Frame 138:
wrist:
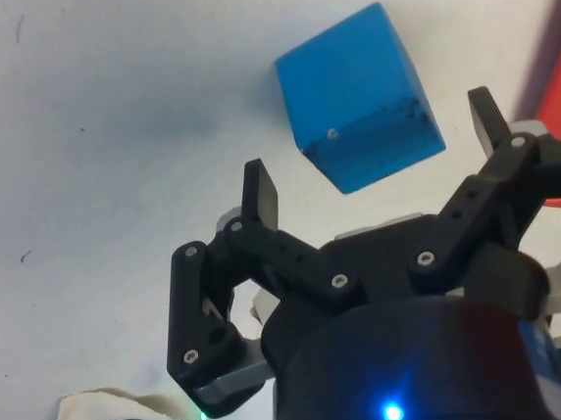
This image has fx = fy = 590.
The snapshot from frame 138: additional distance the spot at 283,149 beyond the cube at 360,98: 8.7cm
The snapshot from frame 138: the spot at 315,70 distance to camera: 24.3cm
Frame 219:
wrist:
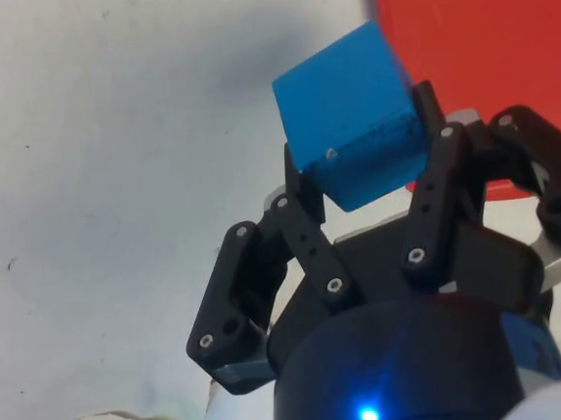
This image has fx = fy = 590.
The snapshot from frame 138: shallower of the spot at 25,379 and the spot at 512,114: the spot at 512,114
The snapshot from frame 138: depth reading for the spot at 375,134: 23.5cm
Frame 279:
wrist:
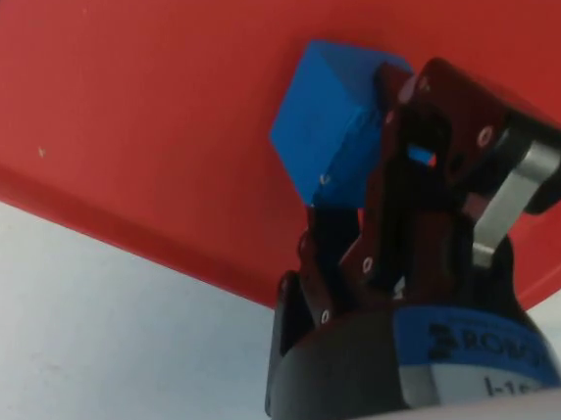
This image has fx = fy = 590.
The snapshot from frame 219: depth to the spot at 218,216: 44.4cm
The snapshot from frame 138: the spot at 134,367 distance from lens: 56.1cm
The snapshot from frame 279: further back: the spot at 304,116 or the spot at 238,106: the spot at 238,106
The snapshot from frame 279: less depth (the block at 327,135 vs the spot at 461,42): the block at 327,135
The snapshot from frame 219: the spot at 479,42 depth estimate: 35.5cm
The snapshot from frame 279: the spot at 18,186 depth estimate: 28.6cm
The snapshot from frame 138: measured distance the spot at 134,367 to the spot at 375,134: 41.0cm
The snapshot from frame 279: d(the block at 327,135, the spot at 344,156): 1.2cm
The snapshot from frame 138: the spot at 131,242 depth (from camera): 36.8cm
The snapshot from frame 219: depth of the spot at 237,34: 33.1cm
